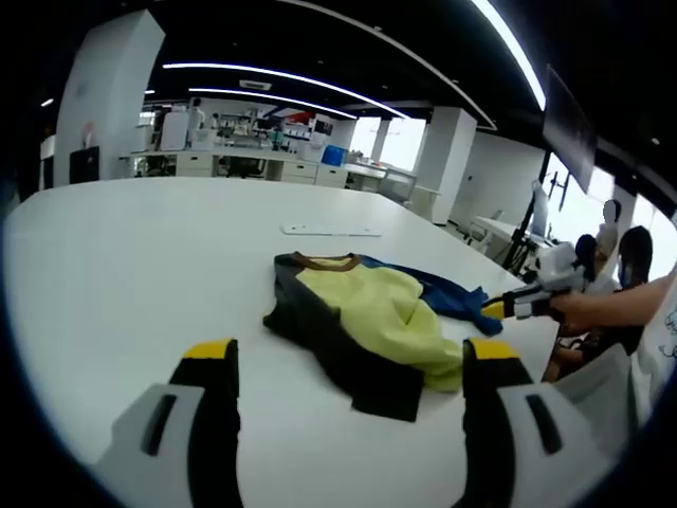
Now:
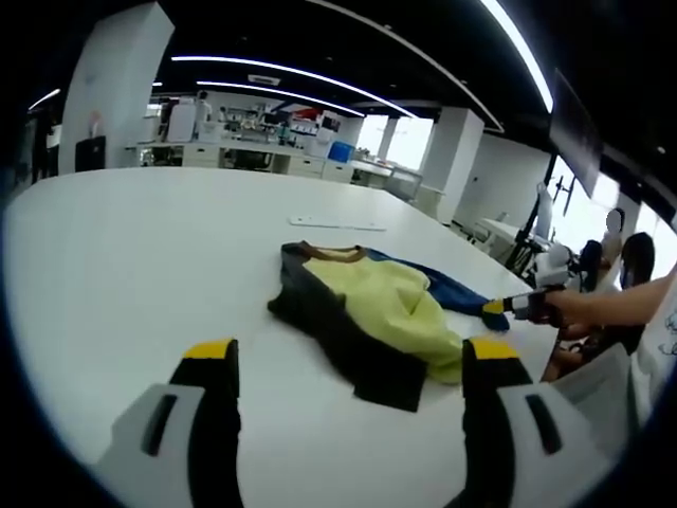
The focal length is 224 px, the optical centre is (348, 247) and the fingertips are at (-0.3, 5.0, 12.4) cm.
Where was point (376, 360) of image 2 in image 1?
[372, 372]
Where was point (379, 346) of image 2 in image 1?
[375, 359]
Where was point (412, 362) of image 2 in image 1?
[408, 372]
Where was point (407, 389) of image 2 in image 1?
[405, 400]
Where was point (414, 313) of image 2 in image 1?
[409, 324]
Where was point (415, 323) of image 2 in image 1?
[410, 334]
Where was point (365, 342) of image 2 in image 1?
[361, 355]
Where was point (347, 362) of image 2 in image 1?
[344, 375]
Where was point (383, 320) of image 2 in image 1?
[379, 333]
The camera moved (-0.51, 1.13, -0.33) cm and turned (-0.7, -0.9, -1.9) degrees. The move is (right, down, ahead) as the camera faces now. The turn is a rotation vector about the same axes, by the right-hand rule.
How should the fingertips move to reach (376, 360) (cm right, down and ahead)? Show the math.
Same point in image 1: (372, 372)
Lens distortion: too large to triangulate
Depth by eye ≈ 21.9 cm
Right of the camera ≈ 2.9 cm
Down from the camera ≈ 12.2 cm
From the fingertips = (right, down, depth) − fingertips = (2.9, 12.2, 21.9) − (-0.3, 5.0, 12.4) = (3.2, 7.2, 9.5) cm
Between the fingers? no
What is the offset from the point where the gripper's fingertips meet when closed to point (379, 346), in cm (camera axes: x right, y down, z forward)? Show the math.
Same point in image 1: (375, 359)
Lens distortion: too large to triangulate
Depth by eye ≈ 21.5 cm
Right of the camera ≈ 3.2 cm
Down from the camera ≈ 10.3 cm
From the fingertips = (right, down, depth) − fingertips = (3.2, 10.3, 21.5) − (-0.3, 5.0, 12.4) = (3.5, 5.3, 9.1) cm
Between the fingers? no
